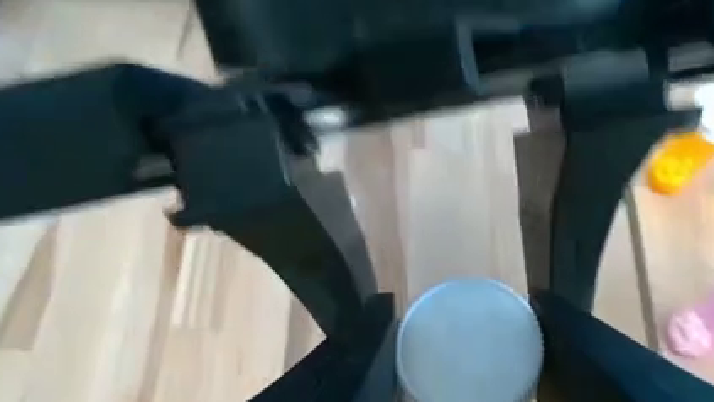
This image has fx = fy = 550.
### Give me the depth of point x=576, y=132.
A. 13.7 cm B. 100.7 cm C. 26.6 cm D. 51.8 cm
A. 13.7 cm

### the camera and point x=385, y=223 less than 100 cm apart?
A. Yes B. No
A. Yes

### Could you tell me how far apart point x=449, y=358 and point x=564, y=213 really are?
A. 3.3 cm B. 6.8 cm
B. 6.8 cm

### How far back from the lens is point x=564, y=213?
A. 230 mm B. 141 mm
B. 141 mm

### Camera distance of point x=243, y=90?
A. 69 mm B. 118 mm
B. 118 mm

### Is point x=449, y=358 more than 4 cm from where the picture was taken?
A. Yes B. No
A. Yes

